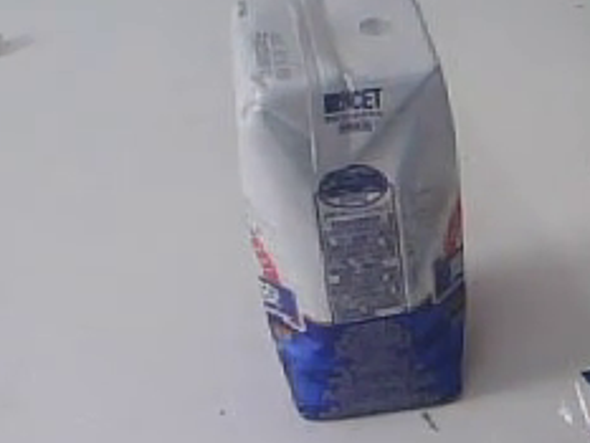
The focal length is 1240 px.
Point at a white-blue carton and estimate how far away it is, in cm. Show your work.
Pixel: (350, 203)
Edge pixels: (247, 210), (459, 189)
Span in the image = √((459 - 247)² + (210 - 189)²) = 213 px
Actual span ≈ 5.0 cm
Depth = focal length × actual span / span in the image = 1240 × 5.0 / 213 = 29.1 cm
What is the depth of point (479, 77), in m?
0.448
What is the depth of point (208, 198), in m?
0.409
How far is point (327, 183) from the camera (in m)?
0.278
